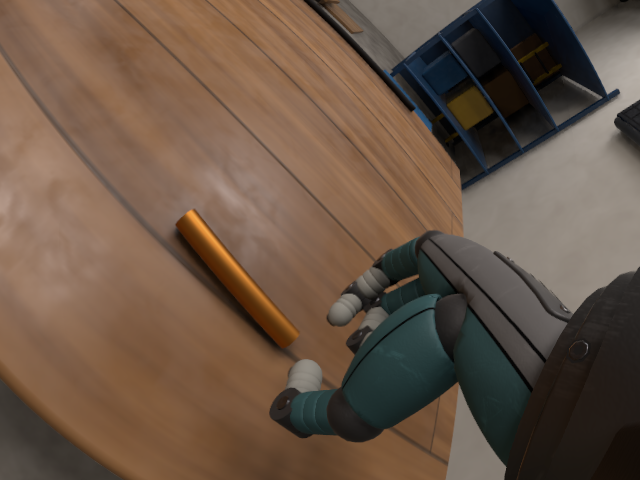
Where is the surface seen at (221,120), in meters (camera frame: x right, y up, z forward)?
(-0.083, 0.101, 0.259)

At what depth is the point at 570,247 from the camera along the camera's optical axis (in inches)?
74.03

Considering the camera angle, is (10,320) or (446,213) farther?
(446,213)

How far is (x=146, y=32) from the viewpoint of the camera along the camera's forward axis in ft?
0.79

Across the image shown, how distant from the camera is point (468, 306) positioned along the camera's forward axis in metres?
0.07

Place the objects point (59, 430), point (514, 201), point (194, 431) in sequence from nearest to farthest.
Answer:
point (59, 430) → point (194, 431) → point (514, 201)

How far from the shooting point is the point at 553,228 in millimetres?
2141

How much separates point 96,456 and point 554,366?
0.17 m

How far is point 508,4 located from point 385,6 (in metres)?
2.95

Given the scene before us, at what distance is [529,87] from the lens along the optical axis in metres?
2.86

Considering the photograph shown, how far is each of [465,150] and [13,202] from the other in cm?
521.1

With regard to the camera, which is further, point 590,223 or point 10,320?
point 590,223

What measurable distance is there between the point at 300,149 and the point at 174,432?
0.27 metres

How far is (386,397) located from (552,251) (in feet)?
8.39

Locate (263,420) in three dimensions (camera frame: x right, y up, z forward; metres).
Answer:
(-0.033, -0.105, 0.172)

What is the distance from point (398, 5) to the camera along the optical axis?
215.23 inches

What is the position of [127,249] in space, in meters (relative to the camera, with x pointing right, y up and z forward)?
(-0.106, -0.005, 0.163)

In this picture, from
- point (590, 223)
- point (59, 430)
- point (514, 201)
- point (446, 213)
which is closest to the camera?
point (59, 430)

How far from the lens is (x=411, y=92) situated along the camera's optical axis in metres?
4.73

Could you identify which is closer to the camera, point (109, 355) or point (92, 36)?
point (109, 355)

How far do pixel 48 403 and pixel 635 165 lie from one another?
312.4 centimetres

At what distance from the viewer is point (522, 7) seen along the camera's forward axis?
3.09 meters

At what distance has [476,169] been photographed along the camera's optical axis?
3.87m
